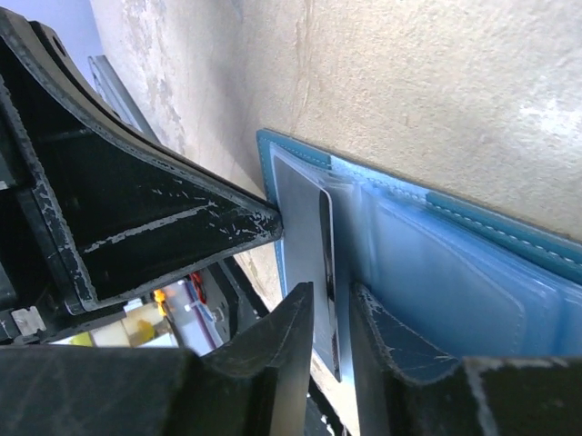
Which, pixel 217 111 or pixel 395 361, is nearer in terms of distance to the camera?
pixel 395 361

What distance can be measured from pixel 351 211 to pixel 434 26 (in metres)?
0.062

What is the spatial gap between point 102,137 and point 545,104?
0.433 feet

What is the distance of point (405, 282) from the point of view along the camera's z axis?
0.384ft

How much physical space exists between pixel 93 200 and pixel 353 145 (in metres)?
0.095

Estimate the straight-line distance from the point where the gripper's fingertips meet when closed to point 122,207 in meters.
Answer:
0.084

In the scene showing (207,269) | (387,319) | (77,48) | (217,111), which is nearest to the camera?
(387,319)

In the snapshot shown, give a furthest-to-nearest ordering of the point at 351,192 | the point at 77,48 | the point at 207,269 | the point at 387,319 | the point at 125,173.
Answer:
1. the point at 77,48
2. the point at 207,269
3. the point at 125,173
4. the point at 351,192
5. the point at 387,319

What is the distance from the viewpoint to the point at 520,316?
0.275 ft

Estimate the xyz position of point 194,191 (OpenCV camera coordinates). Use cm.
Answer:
(-3.8, -1.1, 16.4)

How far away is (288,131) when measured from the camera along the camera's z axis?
0.523 feet

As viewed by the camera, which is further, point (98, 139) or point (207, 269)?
point (207, 269)

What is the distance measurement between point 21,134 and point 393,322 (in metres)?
0.124

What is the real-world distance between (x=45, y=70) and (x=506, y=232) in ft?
0.458

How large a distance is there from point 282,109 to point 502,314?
0.110m

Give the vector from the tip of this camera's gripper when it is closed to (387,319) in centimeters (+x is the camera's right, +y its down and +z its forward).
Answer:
(1.0, -0.2, -4.9)

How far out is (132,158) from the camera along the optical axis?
0.151m

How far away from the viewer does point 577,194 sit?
0.227 ft

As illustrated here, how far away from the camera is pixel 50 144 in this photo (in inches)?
5.52

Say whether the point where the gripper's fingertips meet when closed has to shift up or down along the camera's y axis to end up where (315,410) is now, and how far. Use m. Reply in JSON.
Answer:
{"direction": "down", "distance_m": 0.093}

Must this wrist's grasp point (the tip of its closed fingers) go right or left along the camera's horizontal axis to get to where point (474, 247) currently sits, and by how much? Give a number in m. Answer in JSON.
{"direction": "right", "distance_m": 0.029}

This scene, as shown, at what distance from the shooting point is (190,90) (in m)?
0.250

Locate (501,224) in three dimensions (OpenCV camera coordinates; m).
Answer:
(0.048, 0.002, 0.085)

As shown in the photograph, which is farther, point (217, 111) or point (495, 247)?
point (217, 111)

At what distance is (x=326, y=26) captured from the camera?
0.389 feet

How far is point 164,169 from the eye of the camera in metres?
0.152

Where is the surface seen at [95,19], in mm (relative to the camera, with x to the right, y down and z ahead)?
(-216, -221, 466)
